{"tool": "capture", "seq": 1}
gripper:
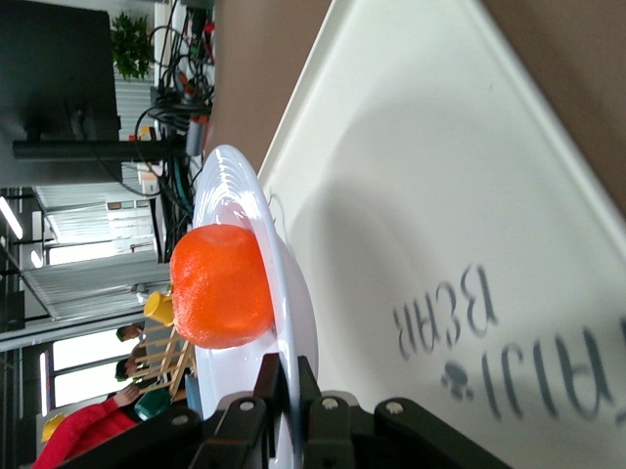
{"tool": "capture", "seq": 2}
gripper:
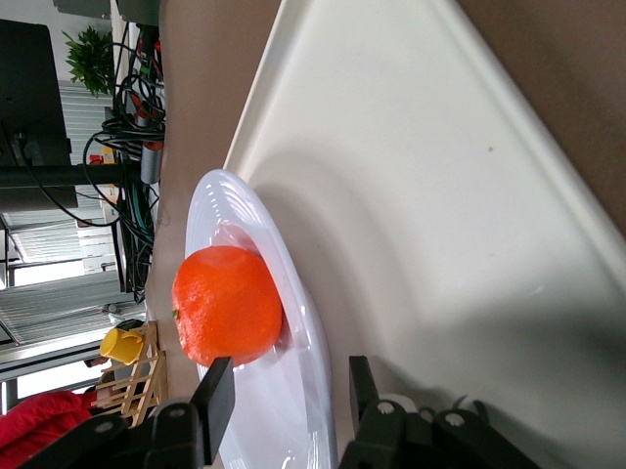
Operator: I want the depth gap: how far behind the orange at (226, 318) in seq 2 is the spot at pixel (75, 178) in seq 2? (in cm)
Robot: 55.7 cm
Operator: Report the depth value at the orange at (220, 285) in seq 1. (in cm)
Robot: 20.5 cm
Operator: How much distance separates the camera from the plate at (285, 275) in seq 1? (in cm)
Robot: 15.0 cm
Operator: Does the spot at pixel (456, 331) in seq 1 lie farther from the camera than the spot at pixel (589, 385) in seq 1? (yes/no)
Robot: Yes
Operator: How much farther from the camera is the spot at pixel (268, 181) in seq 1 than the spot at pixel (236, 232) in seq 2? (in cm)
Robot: 15.8 cm
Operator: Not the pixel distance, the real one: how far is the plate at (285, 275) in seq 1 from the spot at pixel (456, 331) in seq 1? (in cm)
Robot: 9.7 cm
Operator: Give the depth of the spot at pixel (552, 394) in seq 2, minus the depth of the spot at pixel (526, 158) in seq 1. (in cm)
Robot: -4.8 cm
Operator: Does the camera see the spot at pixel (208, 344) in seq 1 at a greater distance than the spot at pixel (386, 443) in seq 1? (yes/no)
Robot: Yes
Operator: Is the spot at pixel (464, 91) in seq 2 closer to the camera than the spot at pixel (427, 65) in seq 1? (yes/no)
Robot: Yes
